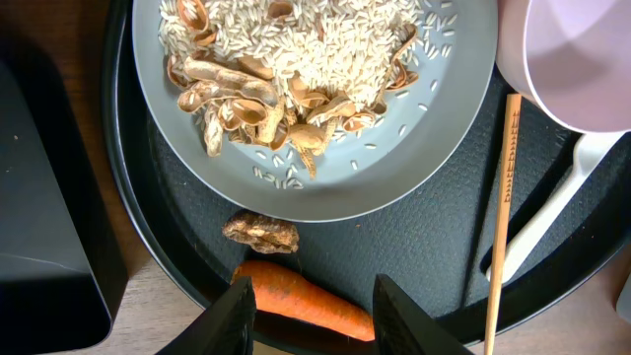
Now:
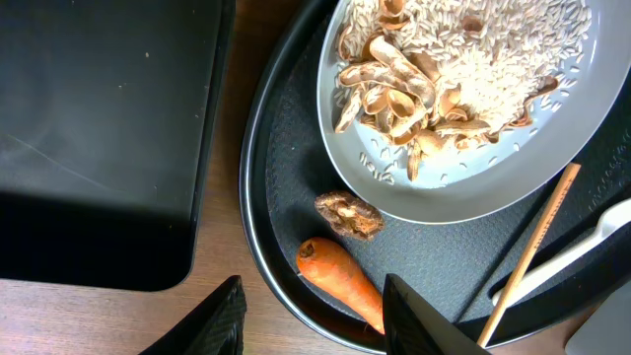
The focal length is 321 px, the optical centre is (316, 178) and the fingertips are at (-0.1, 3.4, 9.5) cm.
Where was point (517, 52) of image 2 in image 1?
[346, 16]
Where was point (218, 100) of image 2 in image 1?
[87, 156]
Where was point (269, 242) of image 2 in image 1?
[209, 276]
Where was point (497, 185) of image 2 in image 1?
[422, 151]
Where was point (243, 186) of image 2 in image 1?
[139, 237]
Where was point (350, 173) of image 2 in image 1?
[249, 190]
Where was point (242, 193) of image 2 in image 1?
[143, 243]
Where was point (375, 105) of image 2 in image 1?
[235, 119]
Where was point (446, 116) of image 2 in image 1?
[307, 105]
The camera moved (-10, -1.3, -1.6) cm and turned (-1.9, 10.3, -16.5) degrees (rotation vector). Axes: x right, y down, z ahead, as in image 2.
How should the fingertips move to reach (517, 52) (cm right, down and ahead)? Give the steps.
Match in image 1: (346, 16)
Lens distortion: small
With the camera's turn undone = (346, 16) rotated by (1.9, -10.3, 16.5) degrees = (336, 12)
Shift in x = 336 − 517 = -181 px
Pixels from centre = 336 − 316 = 20 px
Depth = (focal length × move right − pixels from centre × move ahead) ÷ shift = (321 × (-10) − 20 × (-1.6)) ÷ (-181) = (-3210 − (-32)) ÷ (-181) = -3178 ÷ (-181) = 17.6 cm
Right of the camera ≈ 11.2 cm
Down from the camera ≈ -7.0 cm
From the fingertips = (right, down, depth) − fingertips = (11.2, -7.0, 17.6) − (-0.1, 3.4, 9.5) = (11.3, -10.4, 8.1) cm
Between the fingers? no
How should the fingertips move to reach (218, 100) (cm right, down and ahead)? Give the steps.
Match in image 1: (87, 156)
Lens distortion: small
With the camera's turn undone = (87, 156) rotated by (1.9, -10.3, 16.5) degrees = (6, 56)
Shift in x = 6 − 218 = -212 px
Pixels from centre = 6 − 316 = -310 px
Depth = (focal length × move right − pixels from centre × move ahead) ÷ shift = (321 × (-10) − (-310) × (-1.6)) ÷ (-212) = (-3210 − 496) ÷ (-212) = -3706 ÷ (-212) = 17.5 cm
Right of the camera = (x − centre x) × depth ÷ focal length = (218 − 316) × 17.5 ÷ 321 = -5.3 cm
Down from the camera = (y − centre y) × depth ÷ focal length = (100 − 178) × 17.5 ÷ 321 = -4.3 cm
From the fingertips = (right, down, depth) − fingertips = (-5.3, -4.3, 17.5) − (-0.1, 3.4, 9.5) = (-5.2, -7.7, 8.0) cm
Between the fingers? no
